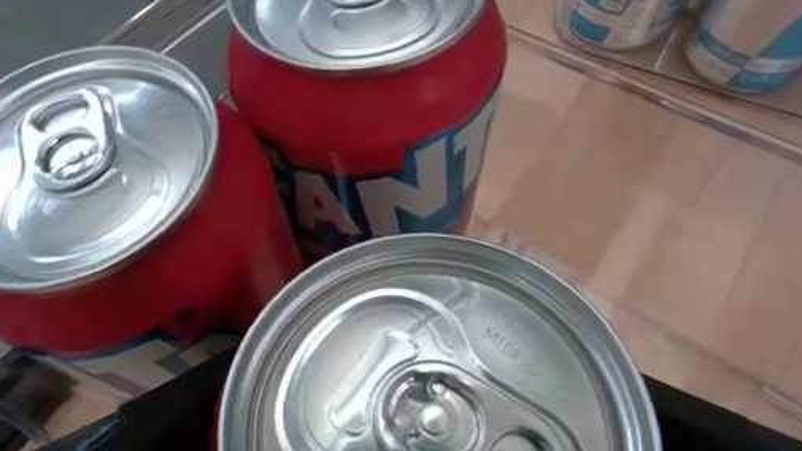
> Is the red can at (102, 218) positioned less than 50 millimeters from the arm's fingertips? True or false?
False.
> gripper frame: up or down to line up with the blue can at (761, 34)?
Up.
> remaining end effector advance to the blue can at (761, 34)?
13.7 centimeters.
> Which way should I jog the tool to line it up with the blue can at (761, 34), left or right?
Right.
